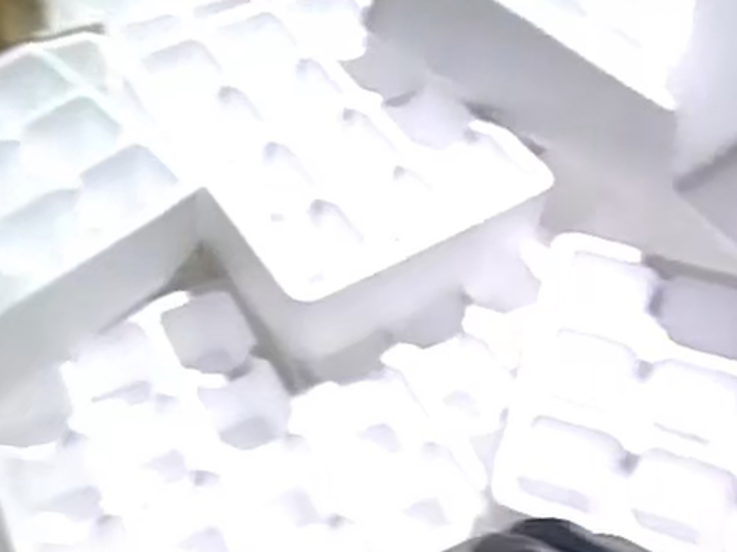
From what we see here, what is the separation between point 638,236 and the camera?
0.783m

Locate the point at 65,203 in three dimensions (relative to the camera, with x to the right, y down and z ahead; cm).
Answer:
(-18.1, -4.3, 65.1)

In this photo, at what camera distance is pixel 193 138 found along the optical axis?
2.285ft

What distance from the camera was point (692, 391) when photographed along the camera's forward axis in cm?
60.3

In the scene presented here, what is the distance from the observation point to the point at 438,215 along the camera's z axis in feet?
2.207

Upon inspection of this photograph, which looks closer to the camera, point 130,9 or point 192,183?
point 192,183

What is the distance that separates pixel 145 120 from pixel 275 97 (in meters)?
0.087

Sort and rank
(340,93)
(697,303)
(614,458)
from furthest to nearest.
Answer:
(340,93) → (697,303) → (614,458)

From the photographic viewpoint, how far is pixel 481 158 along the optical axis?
70.0cm

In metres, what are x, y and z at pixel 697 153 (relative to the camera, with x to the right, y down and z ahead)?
(0.174, -0.065, 0.598)

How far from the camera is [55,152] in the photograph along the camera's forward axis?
69.5 cm

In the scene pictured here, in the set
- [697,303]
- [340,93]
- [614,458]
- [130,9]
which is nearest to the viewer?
[614,458]

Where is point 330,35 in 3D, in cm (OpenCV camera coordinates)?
(-2.7, -16.8, 77.1)

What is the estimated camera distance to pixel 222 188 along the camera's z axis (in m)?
0.665

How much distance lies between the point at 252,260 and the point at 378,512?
0.172m

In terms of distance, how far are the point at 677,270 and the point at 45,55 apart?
431mm

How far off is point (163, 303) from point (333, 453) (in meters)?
0.143

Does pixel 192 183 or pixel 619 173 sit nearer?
pixel 192 183

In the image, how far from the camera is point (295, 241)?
0.652m

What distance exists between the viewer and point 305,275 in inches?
25.04

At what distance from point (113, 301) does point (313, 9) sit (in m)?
0.266

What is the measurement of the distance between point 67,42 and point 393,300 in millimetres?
340

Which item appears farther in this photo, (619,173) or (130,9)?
(130,9)
